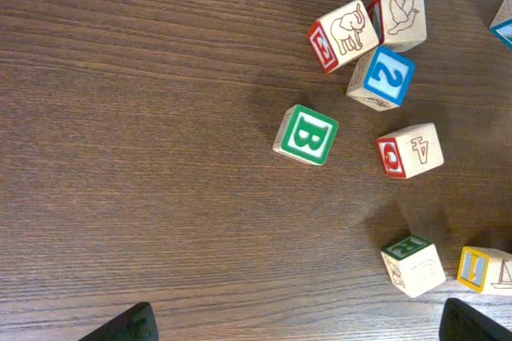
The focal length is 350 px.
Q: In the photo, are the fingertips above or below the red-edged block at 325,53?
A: below
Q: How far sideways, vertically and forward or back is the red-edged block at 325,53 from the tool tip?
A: 16 millimeters to the right, then 54 millimeters up, then 175 millimeters forward
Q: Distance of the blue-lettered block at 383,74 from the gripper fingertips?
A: 178 millimeters
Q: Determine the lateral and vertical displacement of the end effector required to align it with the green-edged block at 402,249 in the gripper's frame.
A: 75 millimeters to the right, then 78 millimeters down
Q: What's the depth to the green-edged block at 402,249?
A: 259 millimeters
